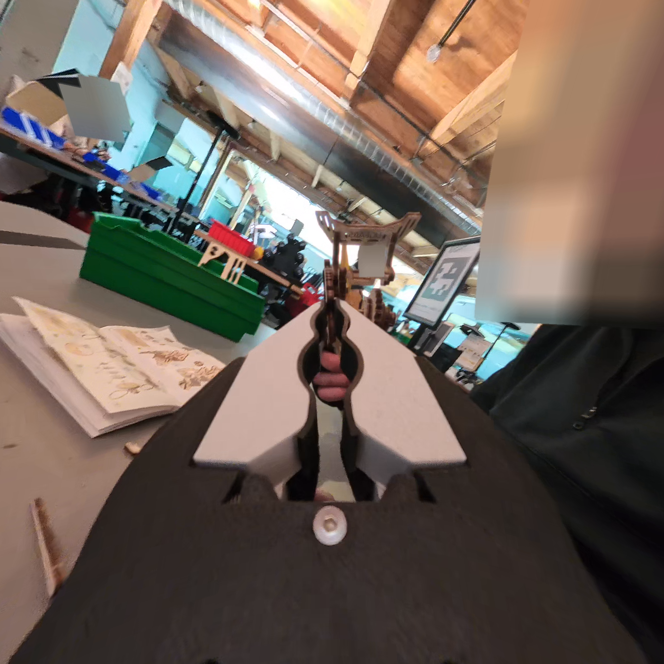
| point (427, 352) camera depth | 84.5 inches |
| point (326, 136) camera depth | 155.9 inches |
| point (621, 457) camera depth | 9.3 inches |
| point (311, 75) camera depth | 144.1 inches |
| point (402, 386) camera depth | 3.3 inches |
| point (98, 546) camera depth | 2.0 inches |
